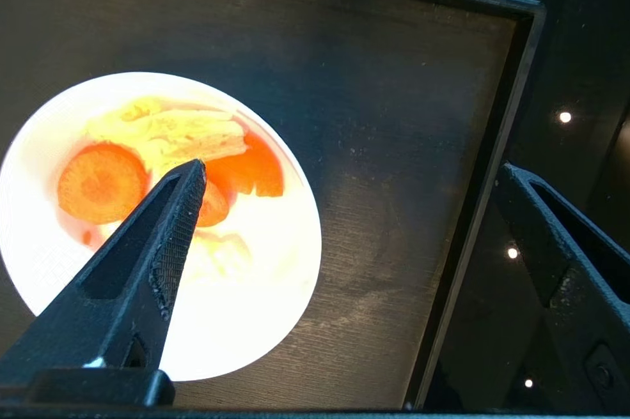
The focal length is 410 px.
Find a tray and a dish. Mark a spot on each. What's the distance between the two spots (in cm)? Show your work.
Tray: pixel (374, 57), depth ≈ 16.7 cm
Dish: pixel (135, 122), depth ≈ 16.2 cm
Offset across the image ≈ 9.9 cm
Depth offset = 16.7 − 16.2 = 0.5 cm
Distance = √(offset across the image² + depth offset²) = √(9.9² + 0.5²) = 9.9 cm
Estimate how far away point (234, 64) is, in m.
0.169
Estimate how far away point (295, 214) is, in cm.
17.9
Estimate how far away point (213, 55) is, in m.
0.168
